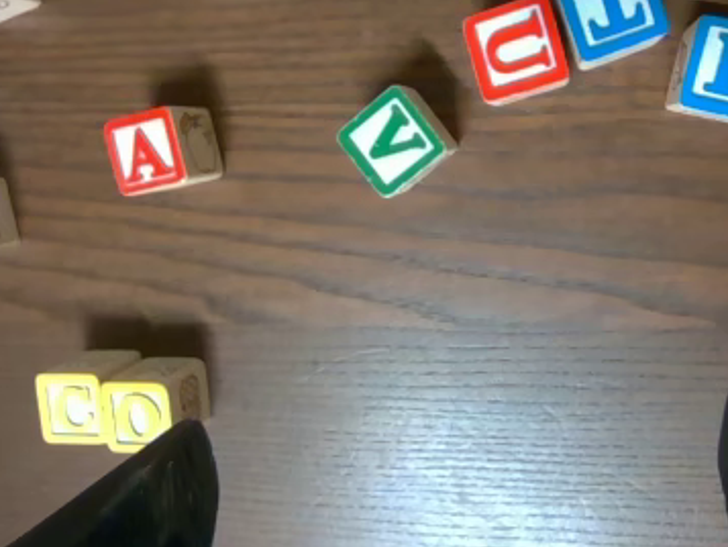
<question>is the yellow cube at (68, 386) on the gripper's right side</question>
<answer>no</answer>
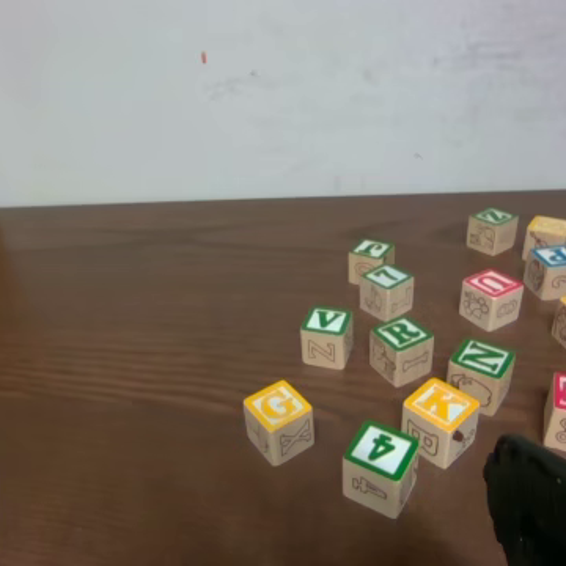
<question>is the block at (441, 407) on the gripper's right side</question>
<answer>yes</answer>
